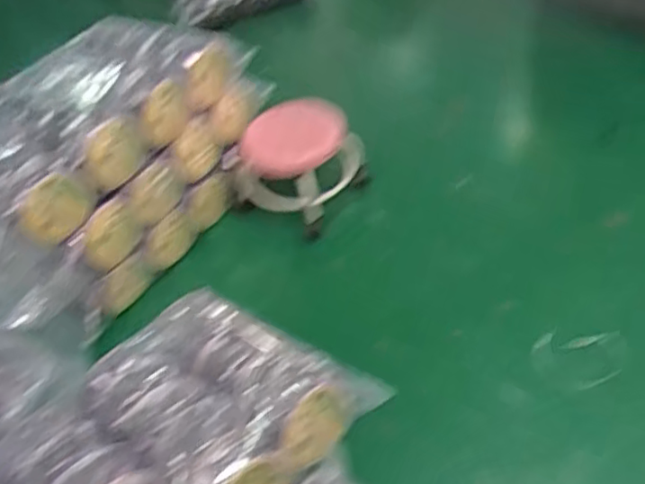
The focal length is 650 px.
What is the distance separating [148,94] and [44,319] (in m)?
0.534

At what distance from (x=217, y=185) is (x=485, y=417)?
0.919 m

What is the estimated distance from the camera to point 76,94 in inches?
57.58

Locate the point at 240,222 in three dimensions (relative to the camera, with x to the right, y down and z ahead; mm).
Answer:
(-223, -53, 1768)

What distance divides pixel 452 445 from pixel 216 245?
81.9 centimetres

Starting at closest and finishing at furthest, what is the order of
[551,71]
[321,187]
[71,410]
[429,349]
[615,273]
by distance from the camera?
[71,410] → [429,349] → [615,273] → [321,187] → [551,71]

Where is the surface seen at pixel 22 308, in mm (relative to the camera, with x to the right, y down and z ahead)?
(-618, 136, 1344)

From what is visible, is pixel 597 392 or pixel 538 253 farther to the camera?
pixel 538 253

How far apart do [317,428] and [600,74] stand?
1636mm

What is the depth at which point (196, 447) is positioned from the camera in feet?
3.305

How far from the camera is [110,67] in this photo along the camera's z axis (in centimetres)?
146.6

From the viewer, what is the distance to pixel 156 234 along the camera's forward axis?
1.616 m

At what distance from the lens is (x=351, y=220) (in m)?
1.767

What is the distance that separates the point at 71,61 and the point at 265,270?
686 millimetres

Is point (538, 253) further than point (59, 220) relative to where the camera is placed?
Yes

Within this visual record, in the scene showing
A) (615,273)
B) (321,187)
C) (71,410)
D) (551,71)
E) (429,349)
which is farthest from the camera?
(551,71)

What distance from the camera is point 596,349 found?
140.0 cm

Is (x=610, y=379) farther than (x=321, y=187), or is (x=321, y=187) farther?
(x=321, y=187)

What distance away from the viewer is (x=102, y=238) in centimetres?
146.1

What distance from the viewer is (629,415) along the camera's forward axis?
1349mm

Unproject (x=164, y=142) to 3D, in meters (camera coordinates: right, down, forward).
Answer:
(-0.370, -0.233, 1.520)

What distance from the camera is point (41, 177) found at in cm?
129.4

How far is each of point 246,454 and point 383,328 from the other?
48.0cm
